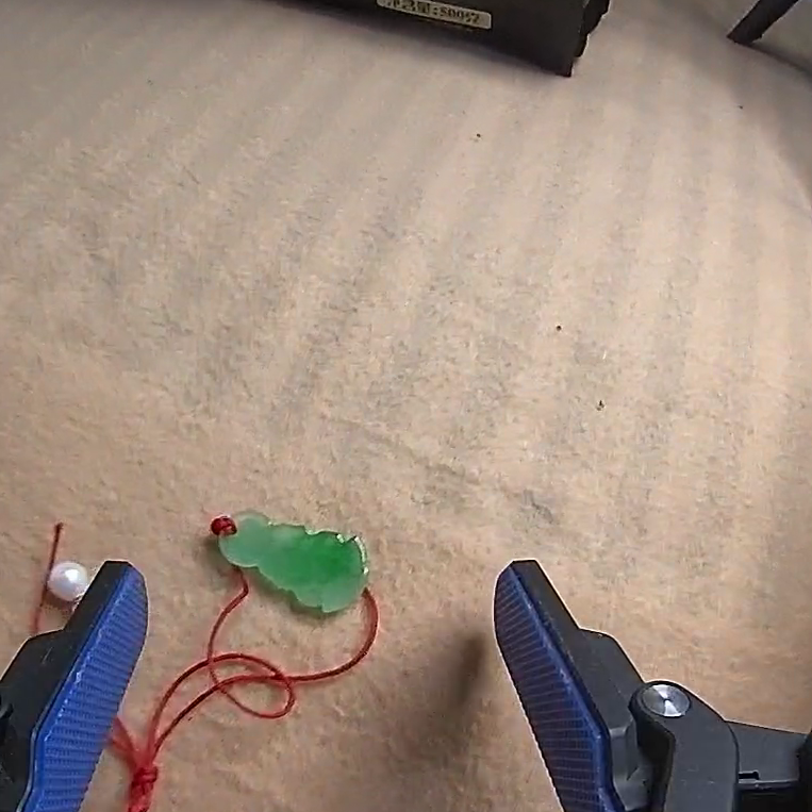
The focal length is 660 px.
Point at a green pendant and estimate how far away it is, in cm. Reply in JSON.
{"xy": [319, 569], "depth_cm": 13.2}
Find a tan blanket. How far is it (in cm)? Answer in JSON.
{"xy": [82, 243], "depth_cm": 18.2}
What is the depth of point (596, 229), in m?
0.176
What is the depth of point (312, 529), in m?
0.140
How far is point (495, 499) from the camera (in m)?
0.140
